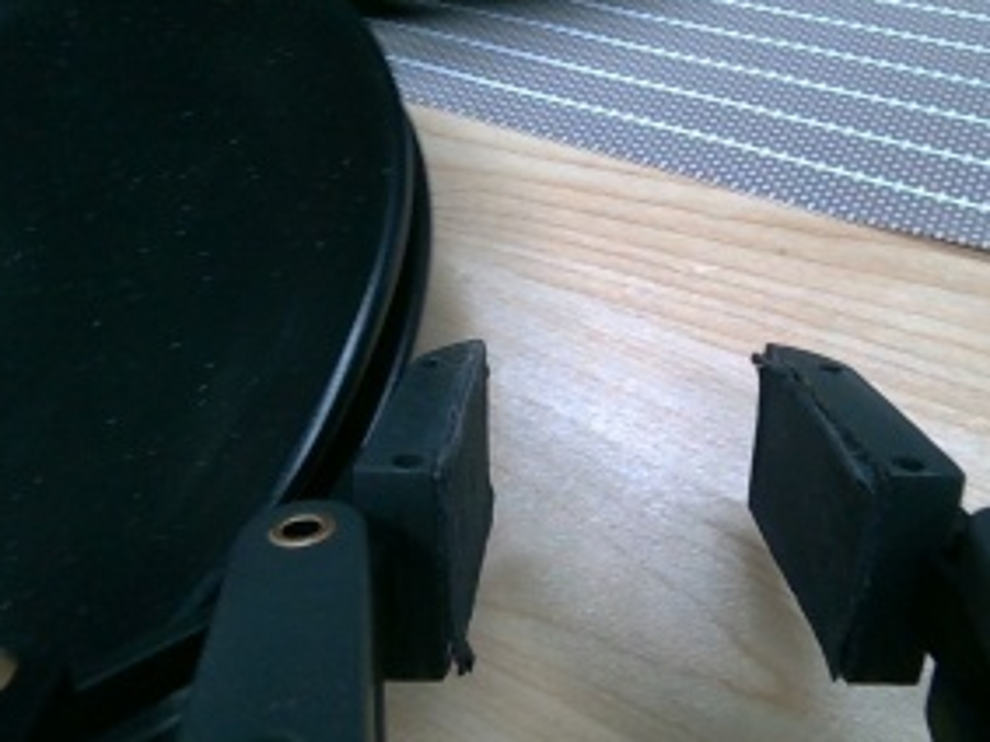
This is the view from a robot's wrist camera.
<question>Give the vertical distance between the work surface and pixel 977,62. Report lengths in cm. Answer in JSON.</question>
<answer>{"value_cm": 0.0}</answer>
